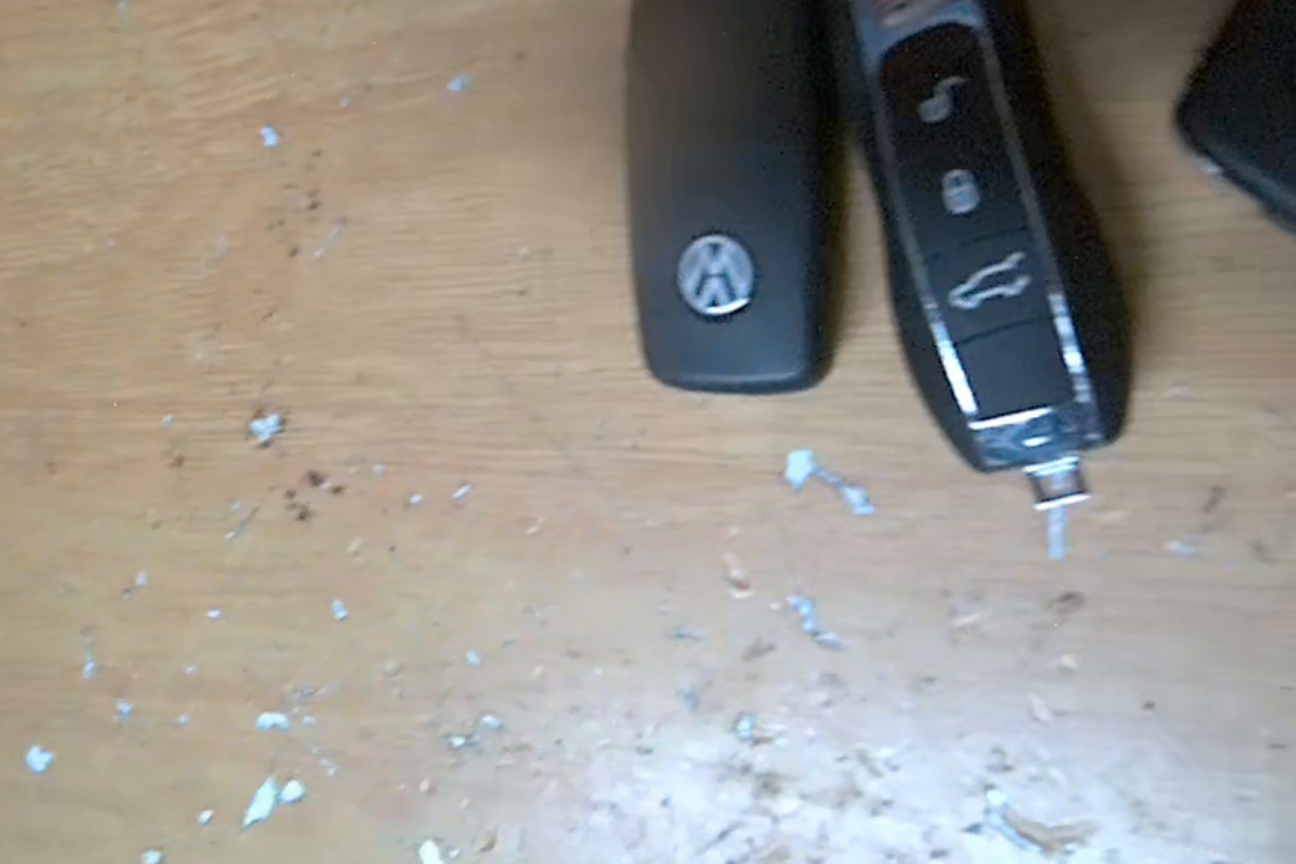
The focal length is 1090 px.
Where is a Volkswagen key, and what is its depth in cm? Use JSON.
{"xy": [726, 176], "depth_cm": 17.0}
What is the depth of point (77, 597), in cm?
26.4
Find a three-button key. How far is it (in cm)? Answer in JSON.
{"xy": [982, 191], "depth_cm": 15.2}
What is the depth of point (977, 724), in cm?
18.0
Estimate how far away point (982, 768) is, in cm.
18.1
